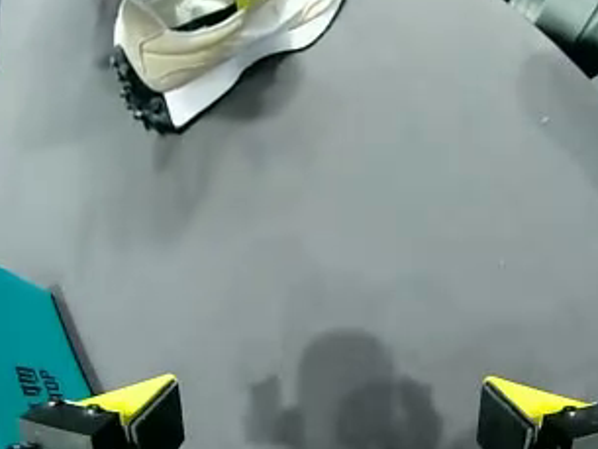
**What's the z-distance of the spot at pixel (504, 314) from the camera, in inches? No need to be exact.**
about 11 in

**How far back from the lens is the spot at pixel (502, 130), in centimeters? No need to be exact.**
about 36 cm

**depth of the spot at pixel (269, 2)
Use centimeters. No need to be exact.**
about 34 cm

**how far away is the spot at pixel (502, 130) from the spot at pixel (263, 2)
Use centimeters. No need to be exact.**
about 25 cm

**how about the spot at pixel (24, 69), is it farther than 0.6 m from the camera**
nope

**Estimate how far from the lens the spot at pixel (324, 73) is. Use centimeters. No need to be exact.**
about 39 cm

